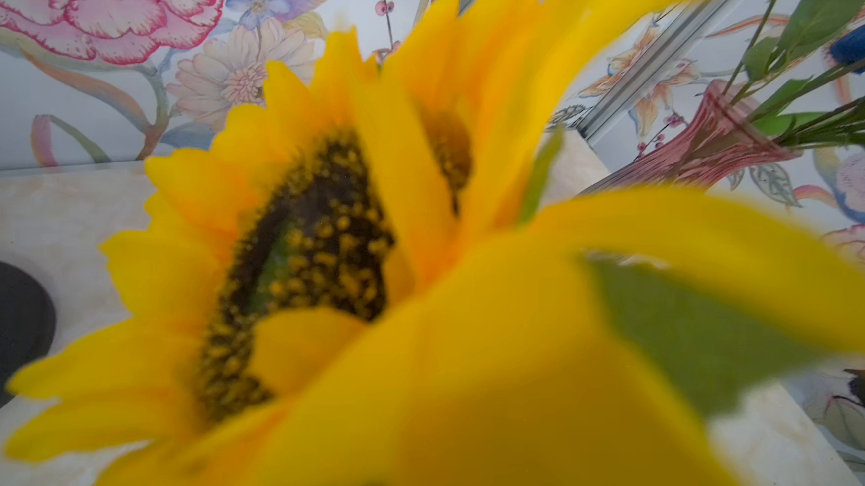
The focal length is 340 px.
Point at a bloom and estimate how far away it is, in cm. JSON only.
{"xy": [219, 77], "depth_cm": 30.8}
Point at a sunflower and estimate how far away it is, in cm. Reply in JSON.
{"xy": [415, 415], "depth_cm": 5.8}
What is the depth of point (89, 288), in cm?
25.4
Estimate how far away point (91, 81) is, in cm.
26.7
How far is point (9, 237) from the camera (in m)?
0.25
